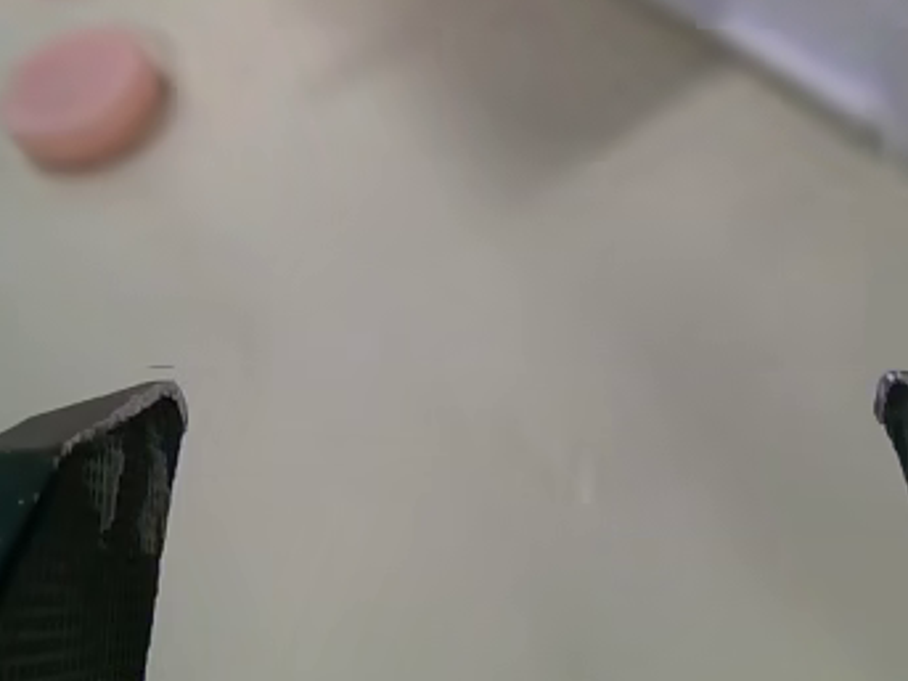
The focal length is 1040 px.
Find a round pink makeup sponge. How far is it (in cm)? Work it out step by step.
Location: (80, 102)
Edges: (21, 144), (146, 54)
Apparent span = √((146 - 21)² + (144 - 54)²) = 154 px
Real span ≈ 4.9 cm
Depth = focal length · real span / apparent span = 1040 · 4.9 / 154 = 33.1 cm
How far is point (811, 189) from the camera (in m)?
0.263
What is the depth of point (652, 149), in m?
0.283
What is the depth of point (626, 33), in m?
0.314
